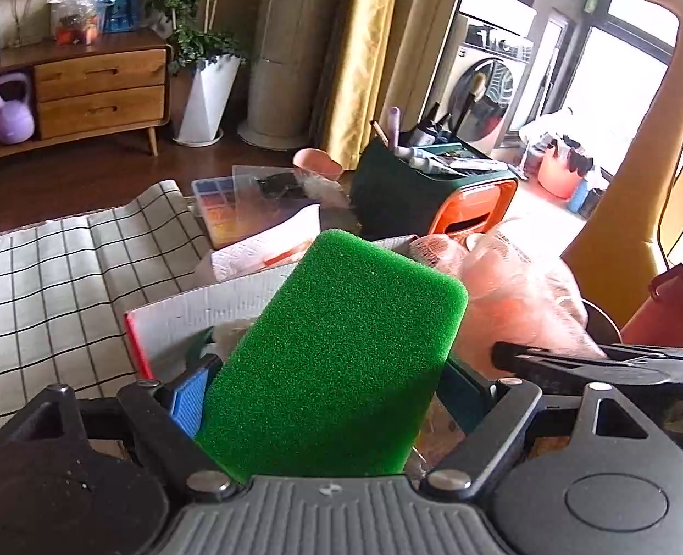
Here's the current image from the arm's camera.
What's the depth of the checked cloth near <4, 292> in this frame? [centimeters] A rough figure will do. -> Looks like 34 cm.
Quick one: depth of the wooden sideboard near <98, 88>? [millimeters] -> It's roughly 1125 mm from the lens.
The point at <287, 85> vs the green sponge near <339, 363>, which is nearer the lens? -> The green sponge near <339, 363>, I think.
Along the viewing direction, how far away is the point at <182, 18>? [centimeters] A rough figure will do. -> That's 124 cm.
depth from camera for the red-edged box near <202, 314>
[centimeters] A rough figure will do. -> It's about 29 cm away.
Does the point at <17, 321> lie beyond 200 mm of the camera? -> yes
